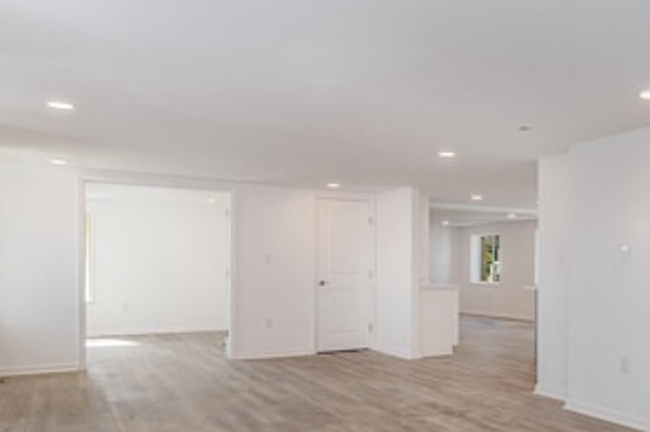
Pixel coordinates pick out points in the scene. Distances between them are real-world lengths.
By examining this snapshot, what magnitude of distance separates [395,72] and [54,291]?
5.49 m

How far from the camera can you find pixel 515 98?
3.79 meters

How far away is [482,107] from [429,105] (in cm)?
35

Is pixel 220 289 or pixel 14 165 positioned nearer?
pixel 14 165

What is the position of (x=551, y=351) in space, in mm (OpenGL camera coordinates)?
(2102, -1255, -5372)

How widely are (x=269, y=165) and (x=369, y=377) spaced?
2.51 metres

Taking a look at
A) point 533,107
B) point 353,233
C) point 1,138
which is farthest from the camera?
point 353,233

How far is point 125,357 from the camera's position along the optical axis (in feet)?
28.1

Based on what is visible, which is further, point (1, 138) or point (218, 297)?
point (218, 297)

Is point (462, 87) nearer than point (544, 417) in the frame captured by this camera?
Yes

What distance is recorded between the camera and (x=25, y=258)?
7513mm

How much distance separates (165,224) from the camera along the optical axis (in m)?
11.3

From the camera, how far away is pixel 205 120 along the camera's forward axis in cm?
497

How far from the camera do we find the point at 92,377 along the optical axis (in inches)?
282

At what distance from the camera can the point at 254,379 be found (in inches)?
265

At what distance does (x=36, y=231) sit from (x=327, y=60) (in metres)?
5.25

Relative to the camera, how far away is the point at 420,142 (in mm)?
5306

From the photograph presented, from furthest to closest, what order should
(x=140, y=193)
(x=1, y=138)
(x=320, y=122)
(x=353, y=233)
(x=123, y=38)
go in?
(x=140, y=193) → (x=353, y=233) → (x=1, y=138) → (x=320, y=122) → (x=123, y=38)

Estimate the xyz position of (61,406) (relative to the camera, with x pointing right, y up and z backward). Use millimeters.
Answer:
(-2151, -1647, -5721)

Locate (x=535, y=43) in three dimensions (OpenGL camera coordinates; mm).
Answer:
(996, 810, -2856)

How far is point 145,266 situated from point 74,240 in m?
3.55

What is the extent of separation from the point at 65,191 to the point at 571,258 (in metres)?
5.56

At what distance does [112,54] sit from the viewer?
356 cm
